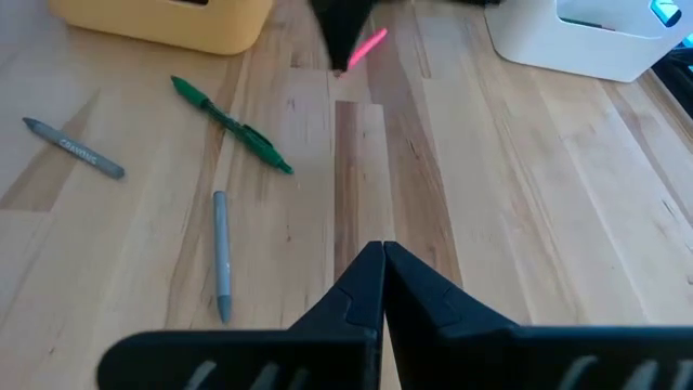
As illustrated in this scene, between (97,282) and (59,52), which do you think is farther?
(59,52)

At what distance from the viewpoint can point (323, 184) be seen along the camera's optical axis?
26.5 cm

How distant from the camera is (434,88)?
35.1 centimetres

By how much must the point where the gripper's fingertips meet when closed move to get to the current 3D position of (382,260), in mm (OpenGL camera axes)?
(-3, 2, 20)

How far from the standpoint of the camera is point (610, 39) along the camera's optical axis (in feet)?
1.195

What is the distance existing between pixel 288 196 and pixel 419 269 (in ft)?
0.597

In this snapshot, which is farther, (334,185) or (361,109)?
(361,109)

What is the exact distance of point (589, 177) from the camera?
0.315 m

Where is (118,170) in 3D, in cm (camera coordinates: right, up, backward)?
(-16.2, 1.7, -23.9)

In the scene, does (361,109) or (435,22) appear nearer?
(361,109)

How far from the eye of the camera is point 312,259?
230mm

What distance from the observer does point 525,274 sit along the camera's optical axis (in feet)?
0.819

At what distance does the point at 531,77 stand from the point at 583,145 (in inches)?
3.96

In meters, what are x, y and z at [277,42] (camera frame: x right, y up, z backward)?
(-0.076, 0.154, -0.351)

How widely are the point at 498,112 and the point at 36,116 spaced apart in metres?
0.391

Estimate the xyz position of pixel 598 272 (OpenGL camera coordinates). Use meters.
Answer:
(0.183, -0.058, -0.260)

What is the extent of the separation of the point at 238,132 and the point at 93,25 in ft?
0.589

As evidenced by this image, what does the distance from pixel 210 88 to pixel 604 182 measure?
361 millimetres

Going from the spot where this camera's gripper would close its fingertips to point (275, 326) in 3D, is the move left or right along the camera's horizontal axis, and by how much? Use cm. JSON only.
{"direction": "left", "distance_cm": 5.6}

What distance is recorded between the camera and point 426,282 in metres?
0.077

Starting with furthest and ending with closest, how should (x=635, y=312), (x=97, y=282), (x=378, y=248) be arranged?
(x=635, y=312)
(x=97, y=282)
(x=378, y=248)

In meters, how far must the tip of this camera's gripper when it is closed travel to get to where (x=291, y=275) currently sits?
0.128

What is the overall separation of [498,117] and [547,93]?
3.31 inches

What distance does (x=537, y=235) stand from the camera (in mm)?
270

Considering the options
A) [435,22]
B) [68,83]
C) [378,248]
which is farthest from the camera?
[435,22]

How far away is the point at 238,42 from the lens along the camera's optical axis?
317mm

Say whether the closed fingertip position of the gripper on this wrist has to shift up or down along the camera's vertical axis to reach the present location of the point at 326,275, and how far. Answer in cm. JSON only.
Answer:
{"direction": "down", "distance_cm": 3.3}
